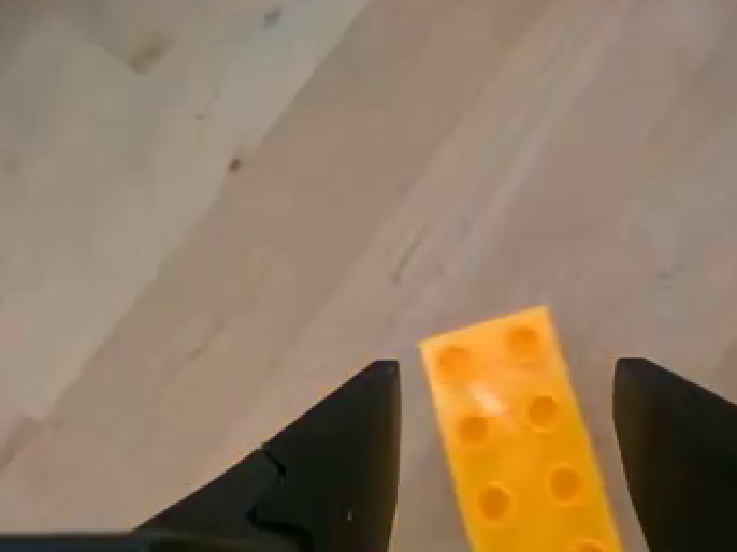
The gripper's remaining advance to be level with the yellow brick is 3.2 cm.
In the gripper's frame, the yellow brick sits relative to its pointing line, up or down, at 3.9 cm down.
The TCP must translate sideways to align with the yellow brick, by 0.9 cm right.
